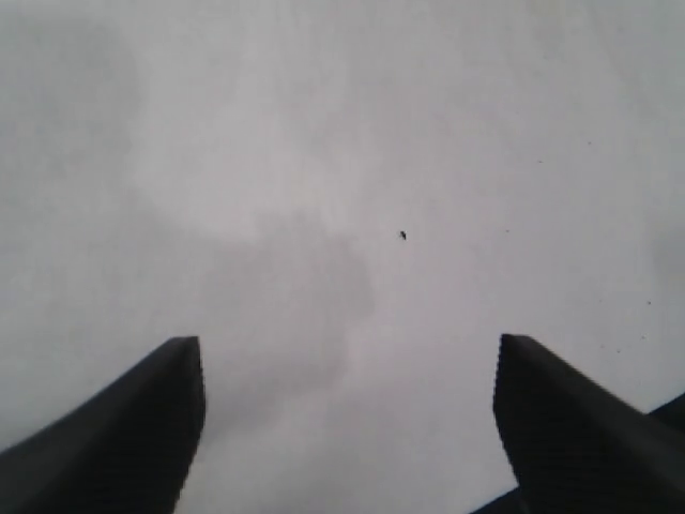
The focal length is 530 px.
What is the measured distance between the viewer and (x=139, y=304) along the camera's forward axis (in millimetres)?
153

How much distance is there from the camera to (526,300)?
0.248 metres

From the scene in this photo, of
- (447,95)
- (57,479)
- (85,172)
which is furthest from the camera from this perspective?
(447,95)

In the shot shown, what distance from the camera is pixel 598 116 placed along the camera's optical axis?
312 mm

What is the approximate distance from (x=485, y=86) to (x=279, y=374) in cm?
17.2

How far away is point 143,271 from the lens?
15.6 cm

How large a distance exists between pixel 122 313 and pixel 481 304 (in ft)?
0.481

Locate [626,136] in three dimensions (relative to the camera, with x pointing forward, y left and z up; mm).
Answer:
(326, -173, 60)

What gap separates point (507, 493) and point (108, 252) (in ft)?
0.596

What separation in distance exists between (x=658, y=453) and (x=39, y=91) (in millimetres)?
166

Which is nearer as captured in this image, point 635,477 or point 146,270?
point 635,477

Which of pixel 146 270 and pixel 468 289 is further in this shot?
pixel 468 289

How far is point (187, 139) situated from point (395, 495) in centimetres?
14.2

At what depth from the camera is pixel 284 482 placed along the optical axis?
16.7cm

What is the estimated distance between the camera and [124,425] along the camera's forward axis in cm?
8.2

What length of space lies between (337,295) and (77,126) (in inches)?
3.88

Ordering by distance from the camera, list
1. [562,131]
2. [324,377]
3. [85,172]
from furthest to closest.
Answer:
1. [562,131]
2. [324,377]
3. [85,172]

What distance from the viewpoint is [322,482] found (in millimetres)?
174

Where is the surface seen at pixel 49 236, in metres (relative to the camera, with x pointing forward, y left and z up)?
(0.144, 0.079, 0.000)

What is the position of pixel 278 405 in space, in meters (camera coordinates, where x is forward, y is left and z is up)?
(0.171, 0.021, -0.055)

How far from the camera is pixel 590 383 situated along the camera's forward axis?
9.4 centimetres

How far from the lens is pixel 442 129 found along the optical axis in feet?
0.779

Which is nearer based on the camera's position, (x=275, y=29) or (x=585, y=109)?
(x=275, y=29)
